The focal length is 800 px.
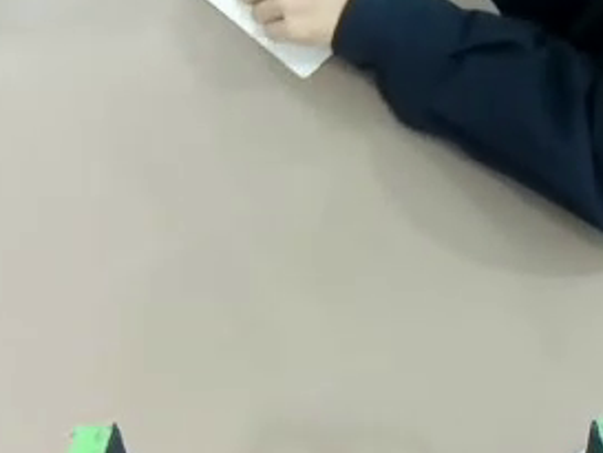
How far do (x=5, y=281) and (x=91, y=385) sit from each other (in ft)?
0.338

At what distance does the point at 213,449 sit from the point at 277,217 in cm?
17.0

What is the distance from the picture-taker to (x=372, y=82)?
614mm

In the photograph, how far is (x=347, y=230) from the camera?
57.7 centimetres

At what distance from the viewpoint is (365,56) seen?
569 mm

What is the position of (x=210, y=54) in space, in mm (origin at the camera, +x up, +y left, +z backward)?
(135, 73, -625)

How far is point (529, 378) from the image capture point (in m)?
0.540

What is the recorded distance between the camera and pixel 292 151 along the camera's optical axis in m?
0.598

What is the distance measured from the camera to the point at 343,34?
1.851 ft

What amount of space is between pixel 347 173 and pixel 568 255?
0.570ft

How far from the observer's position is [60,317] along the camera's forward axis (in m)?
0.561

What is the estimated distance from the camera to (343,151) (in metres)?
0.596

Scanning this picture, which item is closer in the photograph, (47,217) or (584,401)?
(584,401)

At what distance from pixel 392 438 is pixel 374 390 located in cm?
3.5

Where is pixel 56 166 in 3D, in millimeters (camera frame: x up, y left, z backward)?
(46, 189, -598)

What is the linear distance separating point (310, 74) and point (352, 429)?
0.270 m

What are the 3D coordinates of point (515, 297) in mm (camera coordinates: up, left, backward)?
(-51, -152, -559)

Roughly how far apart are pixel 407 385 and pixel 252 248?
146 mm

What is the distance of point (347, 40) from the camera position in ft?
1.856
